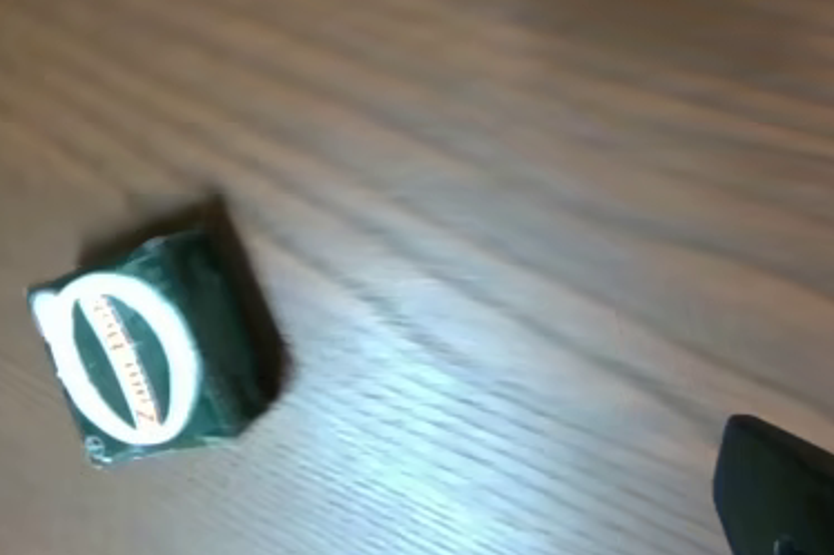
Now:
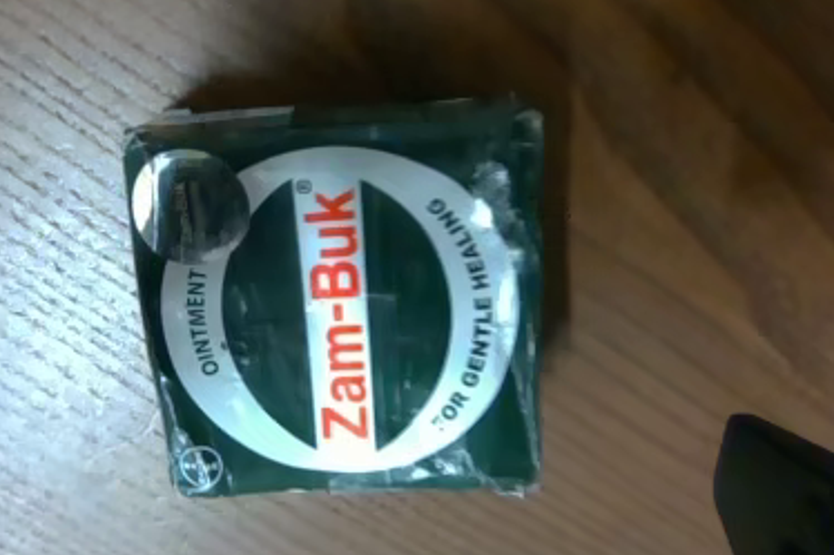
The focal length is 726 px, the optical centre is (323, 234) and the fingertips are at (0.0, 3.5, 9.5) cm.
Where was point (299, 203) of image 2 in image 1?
[92, 307]
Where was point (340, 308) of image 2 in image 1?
[121, 354]
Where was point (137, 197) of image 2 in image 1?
[32, 316]
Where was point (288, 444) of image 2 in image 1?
[127, 431]
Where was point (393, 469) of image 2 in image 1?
[171, 438]
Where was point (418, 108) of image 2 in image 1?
[139, 247]
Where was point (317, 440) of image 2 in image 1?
[137, 426]
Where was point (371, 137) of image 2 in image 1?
[102, 269]
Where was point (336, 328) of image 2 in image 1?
[124, 365]
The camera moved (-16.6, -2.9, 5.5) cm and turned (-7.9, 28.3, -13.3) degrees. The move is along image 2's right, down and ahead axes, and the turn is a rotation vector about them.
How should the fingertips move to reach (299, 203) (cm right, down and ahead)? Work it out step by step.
Match in image 1: (92, 307)
Lens distortion: small
Without the rotation = (92, 307) rotated by (7.9, -28.3, 13.3) degrees = (-428, 85)
Disparity in x = -428 - 299 = -727 px
Pixels from centre = -428 - 323 = -751 px
Depth = (focal length * move right - pixels from centre * move ahead) / disparity = (726 * (-16.6) - (-751) * 5.5) / (-727) = (-12051.6 - (-4130.5)) / (-727) = -7921.1 / (-727) = 10.9 cm
Right of the camera = (x - centre x) * depth / focal length = (299 - 323) * 10.9 / 726 = -0.4 cm
Down from the camera = (y - centre y) * depth / focal length = (203 - 234) * 10.9 / 726 = -0.5 cm
From the fingertips = (right, down, depth) - fingertips = (-0.4, -0.5, 10.9) - (0.0, 3.5, 9.5) = (-0.4, -4.0, 1.4) cm
Between the fingers? no
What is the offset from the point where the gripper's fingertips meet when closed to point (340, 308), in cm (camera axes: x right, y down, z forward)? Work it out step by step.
Match in image 1: (121, 354)
Lens distortion: small
Without the rotation = (121, 354) rotated by (7.9, -28.3, 13.3) degrees = (-386, 157)
Disparity in x = -386 - 340 = -726 px
Pixels from centre = -386 - 323 = -709 px
Depth = (focal length * move right - pixels from centre * move ahead) / disparity = (726 * (-16.6) - (-709) * 5.5) / (-726) = (-12051.6 - (-3899.5)) / (-726) = -8152.1 / (-726) = 11.2 cm
Right of the camera = (x - centre x) * depth / focal length = (340 - 323) * 11.2 / 726 = 0.3 cm
Down from the camera = (y - centre y) * depth / focal length = (308 - 234) * 11.2 / 726 = 1.1 cm
From the fingertips = (right, down, depth) - fingertips = (0.3, 1.1, 11.2) - (0.0, 3.5, 9.5) = (0.3, -2.4, 1.7) cm
Between the fingers? no
